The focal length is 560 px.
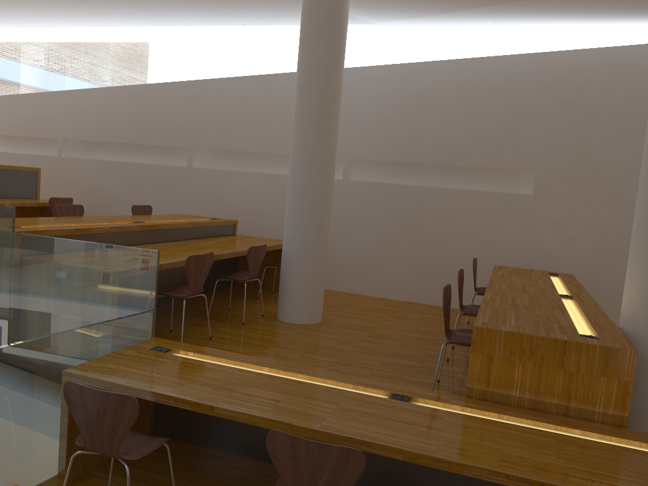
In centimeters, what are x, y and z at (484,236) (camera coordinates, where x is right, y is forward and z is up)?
(182, 637, 8)

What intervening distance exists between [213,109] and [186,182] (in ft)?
3.41

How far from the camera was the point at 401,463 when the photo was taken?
3.01 m

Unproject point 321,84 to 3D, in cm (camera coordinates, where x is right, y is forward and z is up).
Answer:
(-2, 492, 139)

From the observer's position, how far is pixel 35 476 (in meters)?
2.80

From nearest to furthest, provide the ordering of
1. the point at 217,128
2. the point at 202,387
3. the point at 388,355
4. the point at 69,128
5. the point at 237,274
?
1. the point at 202,387
2. the point at 388,355
3. the point at 237,274
4. the point at 217,128
5. the point at 69,128

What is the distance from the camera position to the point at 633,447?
2.52 m

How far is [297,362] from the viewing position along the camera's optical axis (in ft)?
13.1

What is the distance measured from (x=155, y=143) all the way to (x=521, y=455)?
6627 millimetres

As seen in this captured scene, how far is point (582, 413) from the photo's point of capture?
276 centimetres

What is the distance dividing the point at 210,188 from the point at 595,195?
4.65 m

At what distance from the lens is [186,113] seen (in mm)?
7516

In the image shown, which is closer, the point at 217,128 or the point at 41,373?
the point at 41,373

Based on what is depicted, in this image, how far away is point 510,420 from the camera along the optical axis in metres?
2.71

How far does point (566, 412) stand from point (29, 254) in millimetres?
3367

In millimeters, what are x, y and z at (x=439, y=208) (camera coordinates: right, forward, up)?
(1341, 6515, 400)

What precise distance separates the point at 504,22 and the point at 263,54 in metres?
2.96

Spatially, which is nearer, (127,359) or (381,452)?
(381,452)

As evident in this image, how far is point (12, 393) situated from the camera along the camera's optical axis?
2.63m

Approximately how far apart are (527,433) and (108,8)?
7.01 meters

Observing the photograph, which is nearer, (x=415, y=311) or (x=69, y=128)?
(x=415, y=311)

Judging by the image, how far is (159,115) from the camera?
25.1ft

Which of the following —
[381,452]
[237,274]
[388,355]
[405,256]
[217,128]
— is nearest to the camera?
[381,452]
